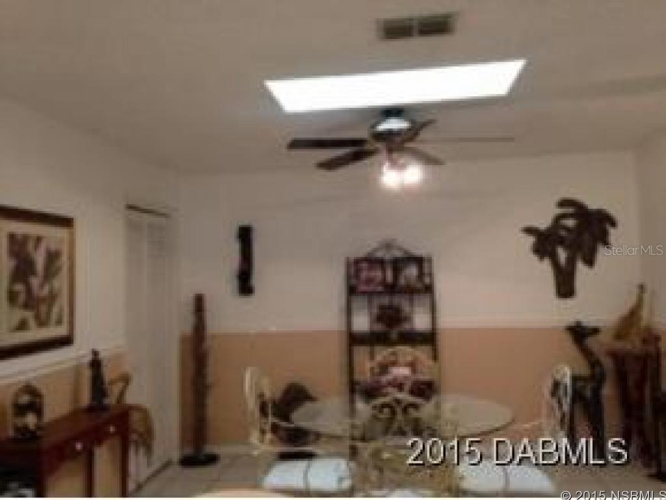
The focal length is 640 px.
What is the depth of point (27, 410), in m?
3.044
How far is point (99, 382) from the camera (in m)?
3.677
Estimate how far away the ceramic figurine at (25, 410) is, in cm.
309.4
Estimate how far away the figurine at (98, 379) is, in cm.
372.7
